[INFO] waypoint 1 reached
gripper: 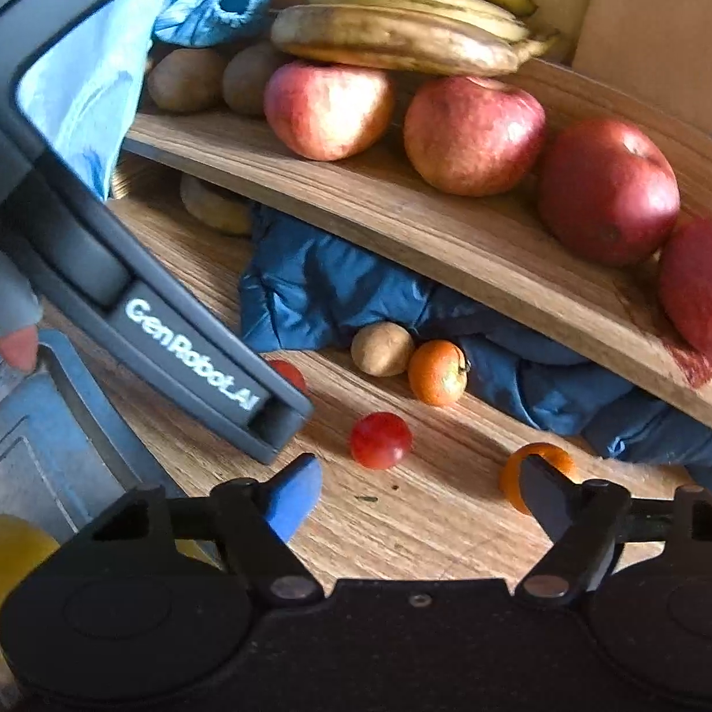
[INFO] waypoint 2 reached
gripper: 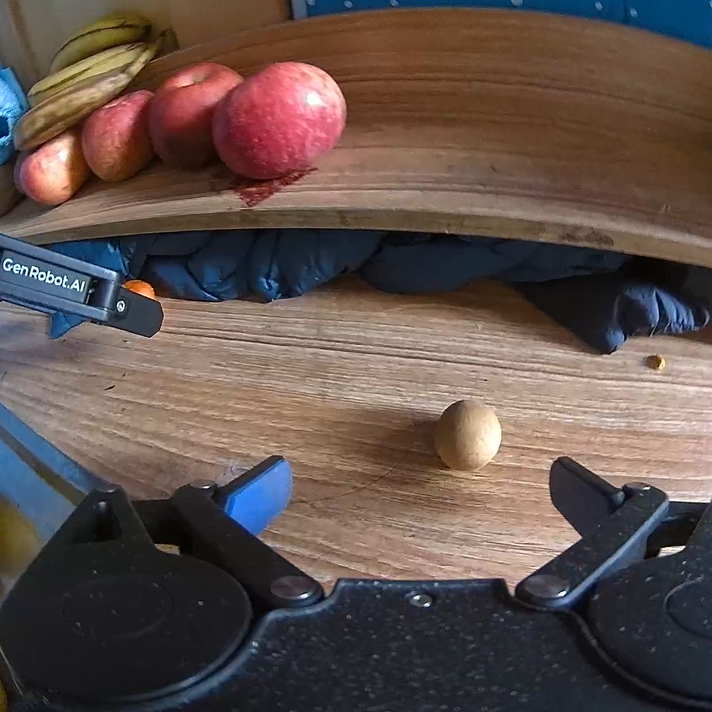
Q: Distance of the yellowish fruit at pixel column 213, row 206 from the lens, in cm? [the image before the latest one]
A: It's about 24.6 cm away.
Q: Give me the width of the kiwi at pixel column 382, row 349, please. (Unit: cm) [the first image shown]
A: Around 2.8 cm across.
